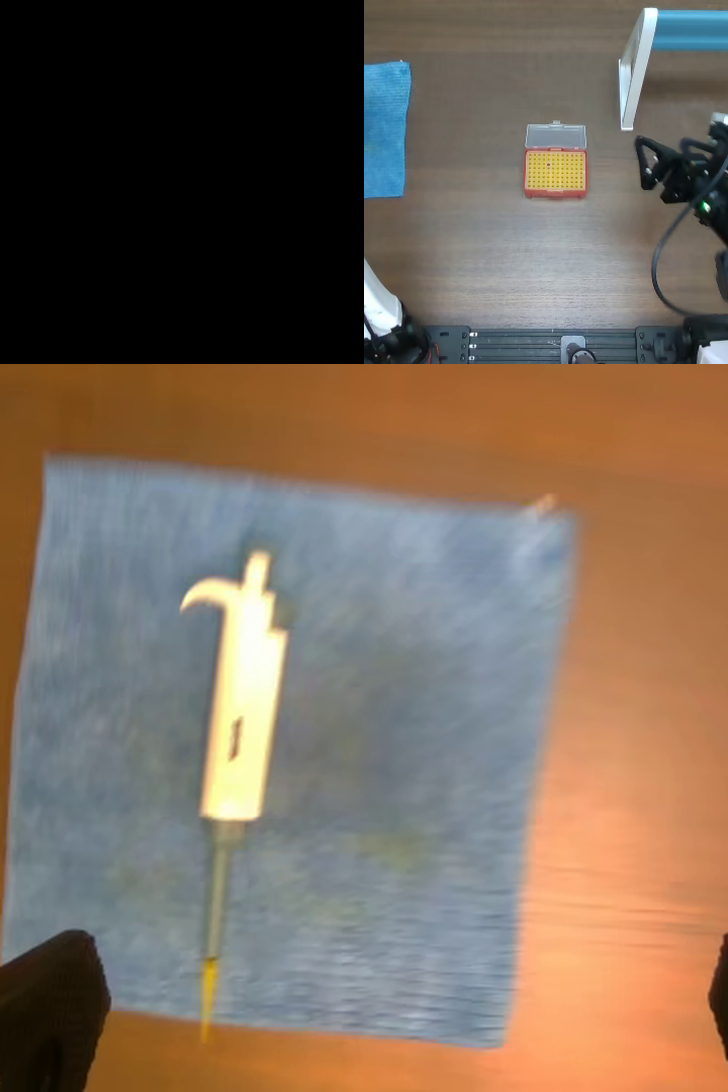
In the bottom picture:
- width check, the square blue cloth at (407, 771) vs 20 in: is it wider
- No.
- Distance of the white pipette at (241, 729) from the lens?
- 13.4 in.
